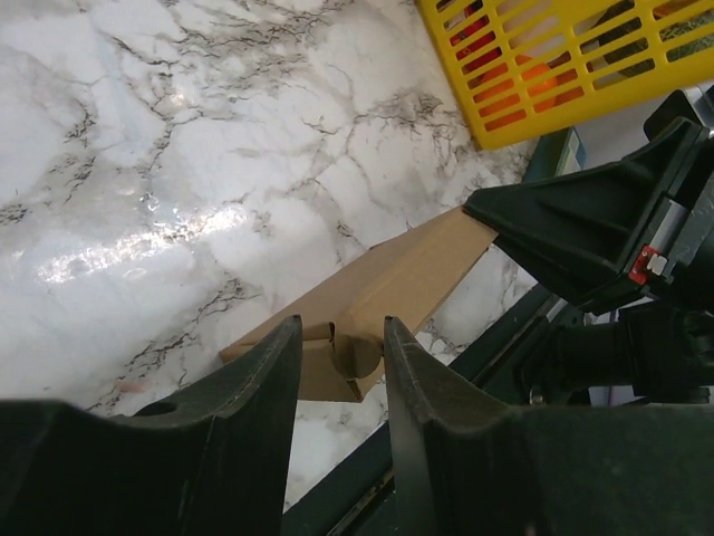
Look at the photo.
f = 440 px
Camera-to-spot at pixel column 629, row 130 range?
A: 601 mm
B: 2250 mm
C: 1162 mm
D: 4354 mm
A: 601 mm
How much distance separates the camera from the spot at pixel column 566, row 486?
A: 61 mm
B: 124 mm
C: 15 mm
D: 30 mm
D: 30 mm
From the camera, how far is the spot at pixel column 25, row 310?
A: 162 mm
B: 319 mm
A: 162 mm
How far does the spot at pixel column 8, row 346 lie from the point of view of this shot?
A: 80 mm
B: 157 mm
B: 157 mm
